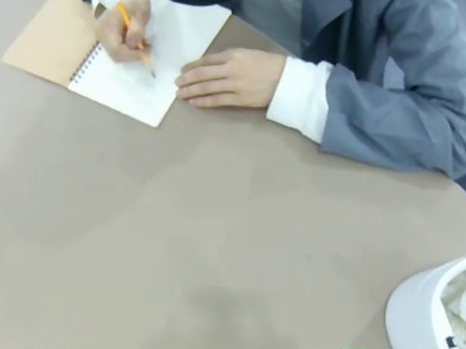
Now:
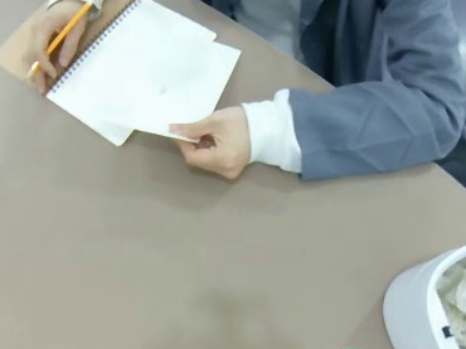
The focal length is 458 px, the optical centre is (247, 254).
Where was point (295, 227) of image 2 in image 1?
[299, 231]
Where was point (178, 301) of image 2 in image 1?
[179, 303]
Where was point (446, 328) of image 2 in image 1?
[450, 338]
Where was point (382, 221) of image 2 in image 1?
[387, 227]
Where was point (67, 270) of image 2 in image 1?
[67, 269]
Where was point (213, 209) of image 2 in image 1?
[217, 211]
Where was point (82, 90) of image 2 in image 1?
[86, 86]
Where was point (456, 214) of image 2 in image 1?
[461, 222]
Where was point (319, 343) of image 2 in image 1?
out of view
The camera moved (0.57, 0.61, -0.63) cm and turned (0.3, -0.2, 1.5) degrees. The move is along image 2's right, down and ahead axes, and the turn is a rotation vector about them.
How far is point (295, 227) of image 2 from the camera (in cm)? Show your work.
In image 1: (299, 231)
Lens distortion: small
With the camera's turn undone = (299, 231) rotated by (-0.3, 0.2, -1.5) degrees = (300, 232)
Shift in x = 300 − 295 = 5 px, too small to triangulate
Depth by eye ≈ 54.6 cm
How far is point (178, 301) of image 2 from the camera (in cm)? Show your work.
In image 1: (179, 303)
Lens distortion: small
With the camera's turn undone = (179, 303) rotated by (-0.3, 0.2, -1.5) degrees = (182, 307)
Shift in y = 307 − 301 = 6 px, too small to triangulate
Depth by eye ≈ 52.8 cm
